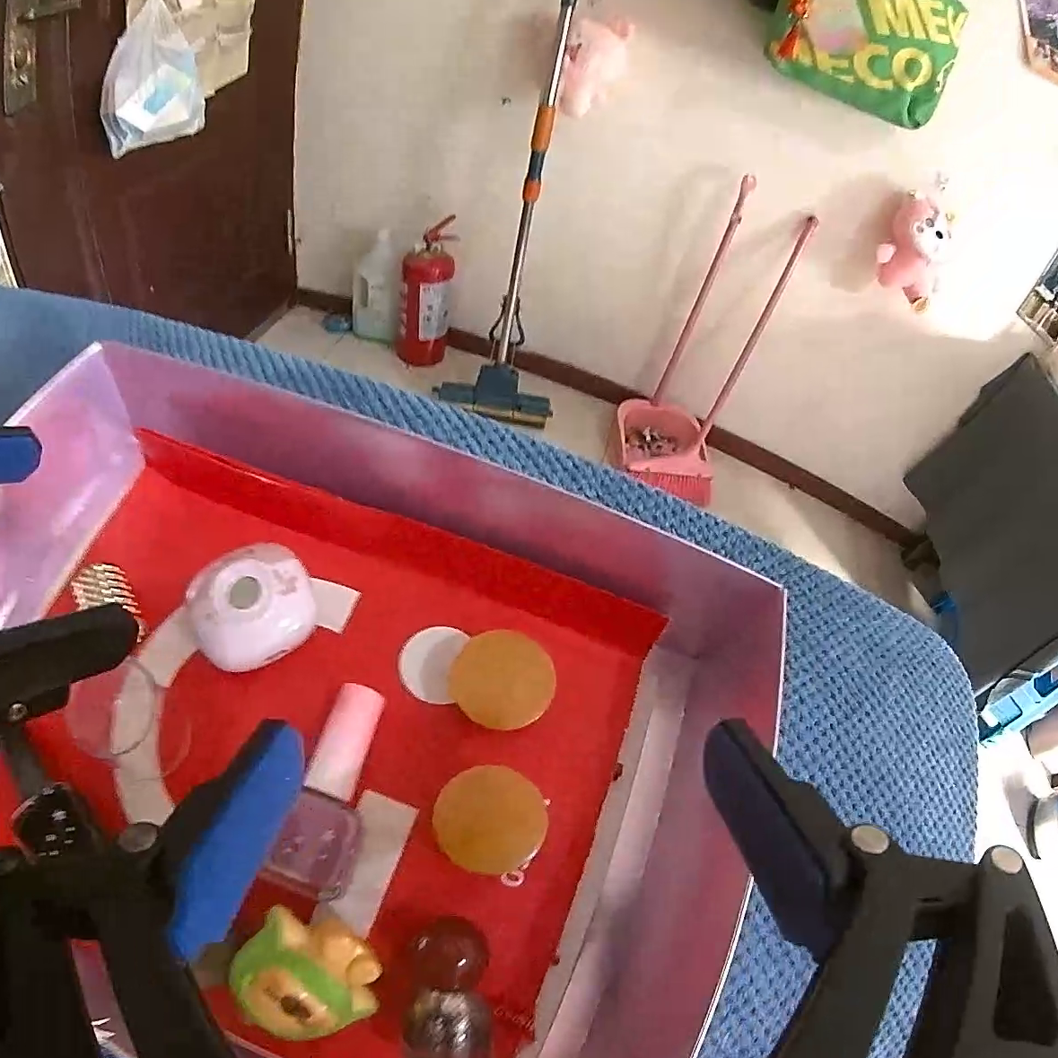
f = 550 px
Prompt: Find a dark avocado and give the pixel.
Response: No dark avocado in this image.

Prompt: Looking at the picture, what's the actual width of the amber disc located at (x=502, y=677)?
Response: Approx. 0.038 m.

